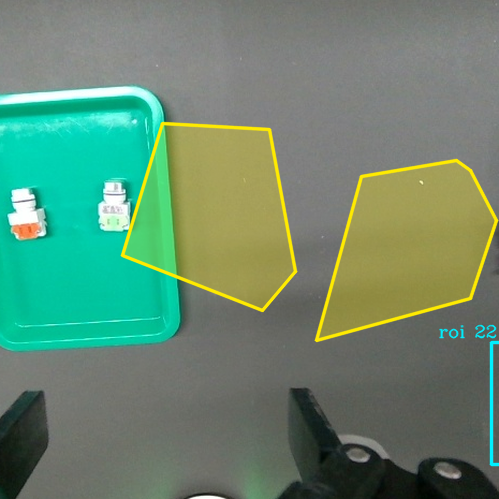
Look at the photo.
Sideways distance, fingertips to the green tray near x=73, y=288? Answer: 0.161m left
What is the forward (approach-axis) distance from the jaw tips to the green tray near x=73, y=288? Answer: 0.416m
